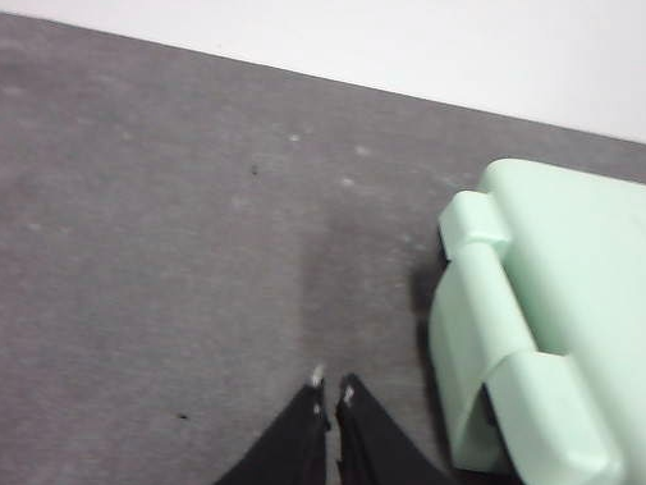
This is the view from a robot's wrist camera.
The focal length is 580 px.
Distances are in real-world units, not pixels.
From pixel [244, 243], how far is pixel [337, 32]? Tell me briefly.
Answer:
That's roughly 38.3 cm.
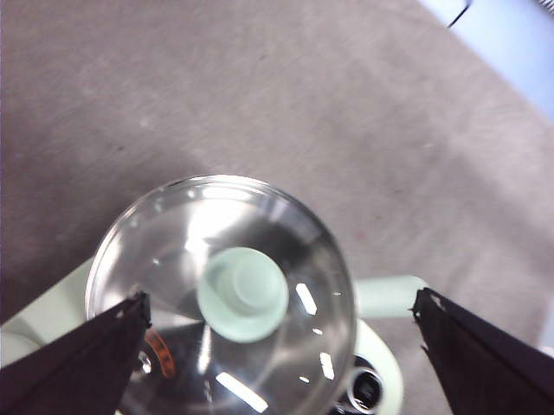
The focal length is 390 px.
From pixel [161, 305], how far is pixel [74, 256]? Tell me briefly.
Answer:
That's roughly 16.9 cm.
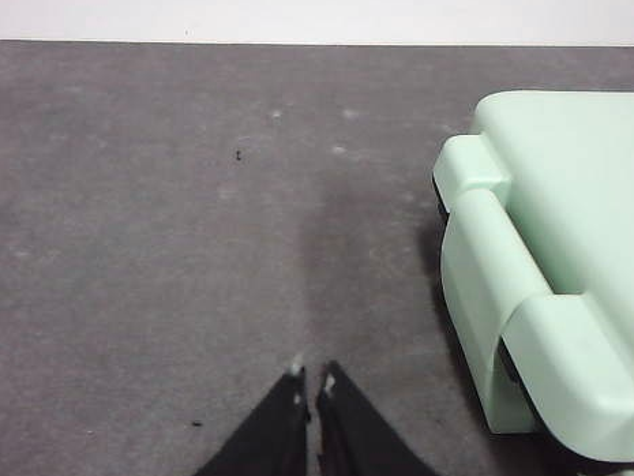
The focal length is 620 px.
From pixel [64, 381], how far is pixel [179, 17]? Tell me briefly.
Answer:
That's roughly 48.8 cm.
